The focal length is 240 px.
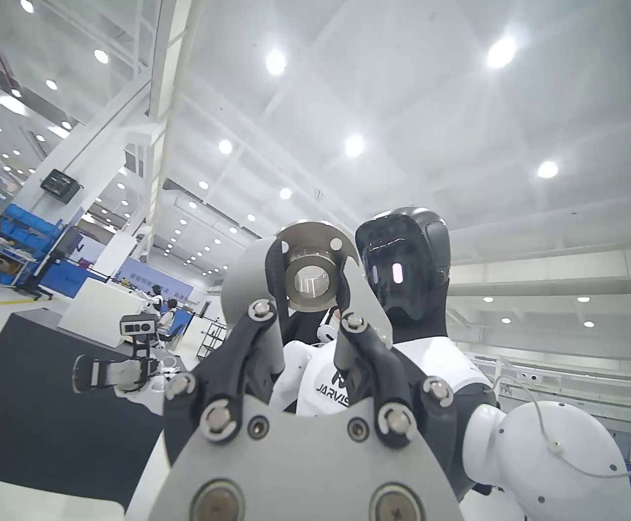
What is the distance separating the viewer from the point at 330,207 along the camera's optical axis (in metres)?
6.926

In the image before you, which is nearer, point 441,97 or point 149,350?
point 149,350

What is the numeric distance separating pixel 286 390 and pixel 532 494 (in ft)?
1.580

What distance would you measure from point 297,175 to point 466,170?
3980 millimetres

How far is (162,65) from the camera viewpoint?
456.9 centimetres

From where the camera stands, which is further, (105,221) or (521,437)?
(105,221)

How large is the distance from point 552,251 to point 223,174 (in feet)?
29.406

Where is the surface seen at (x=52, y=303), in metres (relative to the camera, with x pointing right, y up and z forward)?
(-5.866, -0.893, 5.019)

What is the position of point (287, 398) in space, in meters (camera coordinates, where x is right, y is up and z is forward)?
(-0.050, -0.340, 0.591)

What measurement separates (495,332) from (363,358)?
30.995ft

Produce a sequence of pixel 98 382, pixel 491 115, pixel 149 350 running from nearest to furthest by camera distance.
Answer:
pixel 98 382
pixel 149 350
pixel 491 115

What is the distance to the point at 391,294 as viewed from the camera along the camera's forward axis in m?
0.464

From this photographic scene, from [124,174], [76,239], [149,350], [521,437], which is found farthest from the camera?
[124,174]

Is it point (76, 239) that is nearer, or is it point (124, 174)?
point (76, 239)

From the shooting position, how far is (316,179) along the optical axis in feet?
20.636

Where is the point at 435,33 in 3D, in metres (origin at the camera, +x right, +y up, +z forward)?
(1.929, 3.480, 3.255)

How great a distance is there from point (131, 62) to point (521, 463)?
25.977ft

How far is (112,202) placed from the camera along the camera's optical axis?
7.515 metres

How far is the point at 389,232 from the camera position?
1.510 ft

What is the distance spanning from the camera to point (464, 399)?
304 mm

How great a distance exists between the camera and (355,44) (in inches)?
146.38

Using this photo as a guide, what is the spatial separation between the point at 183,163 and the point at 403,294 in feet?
28.064

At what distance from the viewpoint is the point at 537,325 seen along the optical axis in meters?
6.364
